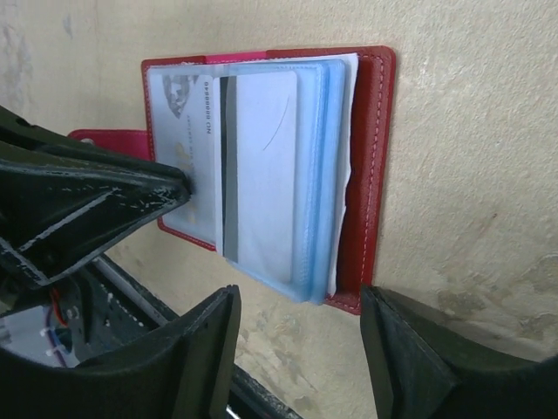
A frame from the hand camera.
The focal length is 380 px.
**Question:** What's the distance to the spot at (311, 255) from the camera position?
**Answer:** Its depth is about 14.8cm.

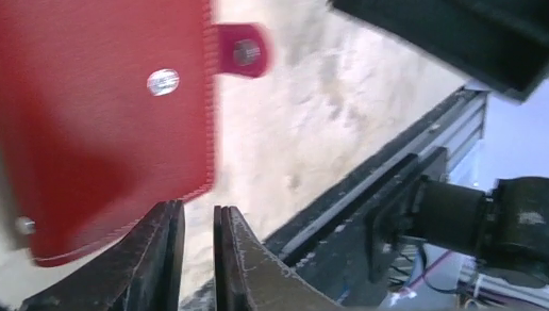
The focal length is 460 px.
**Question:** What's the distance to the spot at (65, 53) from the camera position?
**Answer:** Its depth is about 12.9cm.

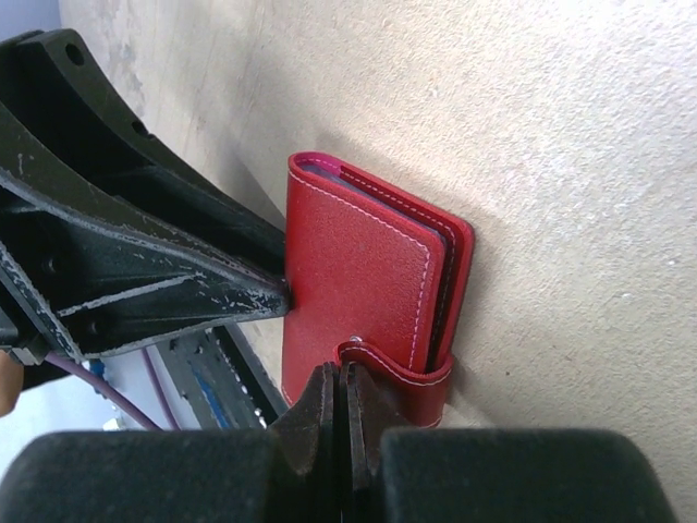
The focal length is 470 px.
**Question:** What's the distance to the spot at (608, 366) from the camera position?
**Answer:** Its depth is about 10.5cm.

